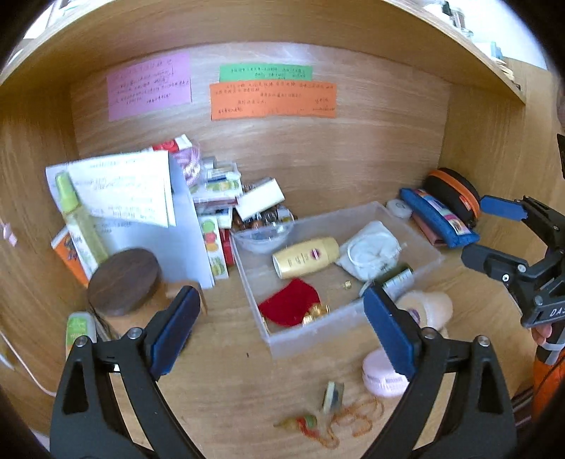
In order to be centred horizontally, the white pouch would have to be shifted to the left.
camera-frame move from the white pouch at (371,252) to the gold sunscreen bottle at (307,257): 0.10 metres to the left, 0.01 metres down and 0.01 metres forward
